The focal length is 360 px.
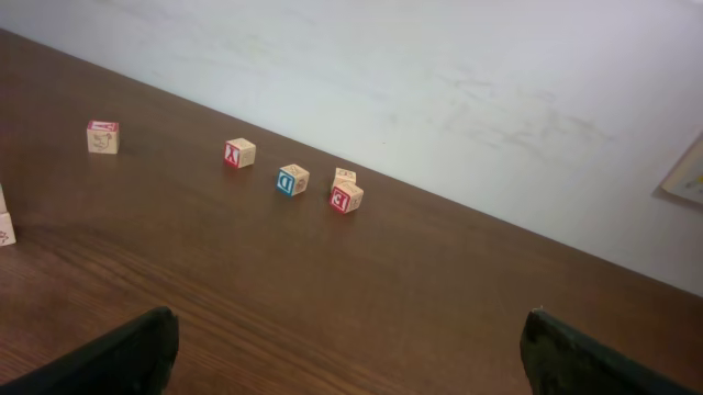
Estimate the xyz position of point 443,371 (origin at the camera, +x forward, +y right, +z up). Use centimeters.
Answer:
(30.6, 8.2, -15.1)

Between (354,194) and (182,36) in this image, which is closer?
(354,194)

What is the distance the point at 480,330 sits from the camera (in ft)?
1.191

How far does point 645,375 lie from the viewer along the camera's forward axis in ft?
0.200

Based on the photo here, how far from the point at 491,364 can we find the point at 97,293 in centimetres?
34.2

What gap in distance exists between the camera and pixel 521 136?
0.558 metres

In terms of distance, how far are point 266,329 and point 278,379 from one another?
1.72 inches

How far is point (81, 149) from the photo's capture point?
43.2 cm

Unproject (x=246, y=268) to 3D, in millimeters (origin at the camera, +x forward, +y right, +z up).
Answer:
(344, -98, -70)

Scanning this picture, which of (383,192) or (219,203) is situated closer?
(219,203)

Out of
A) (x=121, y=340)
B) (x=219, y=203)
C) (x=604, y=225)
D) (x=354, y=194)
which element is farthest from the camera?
(x=604, y=225)

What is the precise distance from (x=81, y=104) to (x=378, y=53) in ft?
1.508

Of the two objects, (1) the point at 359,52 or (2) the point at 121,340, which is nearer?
(2) the point at 121,340

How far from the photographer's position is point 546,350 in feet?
0.275

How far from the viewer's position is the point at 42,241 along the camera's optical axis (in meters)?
0.300

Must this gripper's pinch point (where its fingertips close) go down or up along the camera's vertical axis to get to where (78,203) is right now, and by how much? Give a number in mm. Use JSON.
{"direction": "up", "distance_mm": 28}

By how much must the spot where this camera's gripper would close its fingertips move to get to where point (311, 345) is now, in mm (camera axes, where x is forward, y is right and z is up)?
(195, -30, -87)

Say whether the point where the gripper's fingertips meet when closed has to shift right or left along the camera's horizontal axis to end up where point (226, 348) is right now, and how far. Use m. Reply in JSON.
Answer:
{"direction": "left", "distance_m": 0.091}

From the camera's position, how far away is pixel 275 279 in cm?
34.2

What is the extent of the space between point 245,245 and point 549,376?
328mm

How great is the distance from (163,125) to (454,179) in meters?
0.481

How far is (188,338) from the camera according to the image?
10.41 inches

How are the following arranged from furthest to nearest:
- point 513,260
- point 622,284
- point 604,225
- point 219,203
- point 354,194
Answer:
point 604,225
point 622,284
point 513,260
point 354,194
point 219,203

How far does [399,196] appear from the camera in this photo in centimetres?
57.8

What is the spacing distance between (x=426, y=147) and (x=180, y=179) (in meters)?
0.382

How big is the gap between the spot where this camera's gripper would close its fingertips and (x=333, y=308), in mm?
247

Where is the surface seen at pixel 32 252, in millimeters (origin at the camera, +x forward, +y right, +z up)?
(289, -258, -46)
